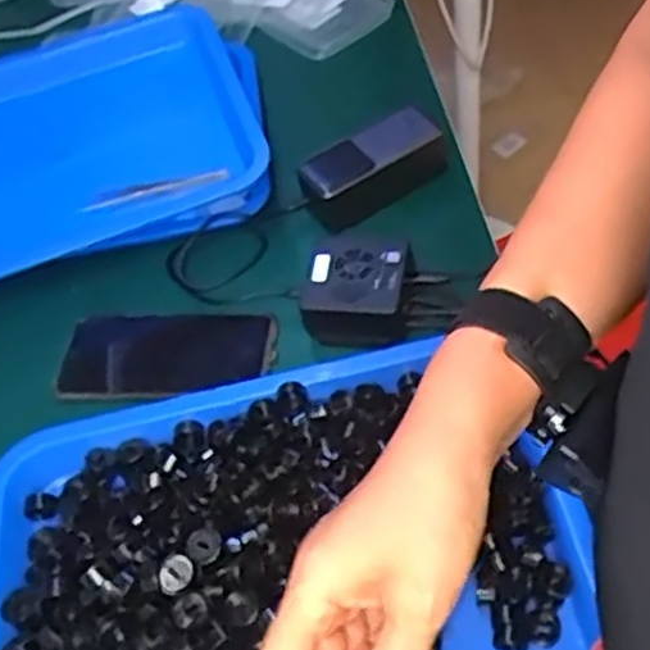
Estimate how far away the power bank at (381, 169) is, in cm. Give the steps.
Endpoints: (308, 206), (441, 131)
Actual size ≈ 13.2 cm
Size in pixels = √((441 - 308)² + (206 - 131)²) = 153 px
Focal length ≈ 850 px
Distance from the camera = focal length · actual size / size in pixels = 850 · 13.2 / 153 = 73.3 cm
